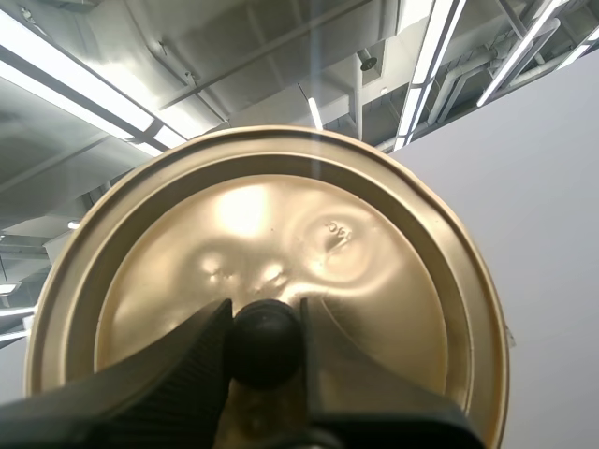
[request] Is the point at x=534, y=405 at less than 0.2 meters from the camera?
[reply] No.
[request] Tell me which of the point at x=9, y=276 and the point at x=512, y=210 sits nearer to the lens.
[reply] The point at x=512, y=210.
[request] Quick check: how far is the point at x=329, y=15 from the point at x=534, y=405?
[reply] 1.93 meters.
[request] Find the distance between the point at x=329, y=15 and the camera.
[reply] 1.85 meters.
[request] what is distance of the point at x=182, y=16 to the camera
[reply] 1.63 meters.
[request] I want to know how far the point at x=22, y=201 is from the camera.
[reply] 2.39 meters.
[request] Judging from the image, how far is the point at x=9, y=276 from the point at x=512, y=210?
[reply] 3.78 meters.
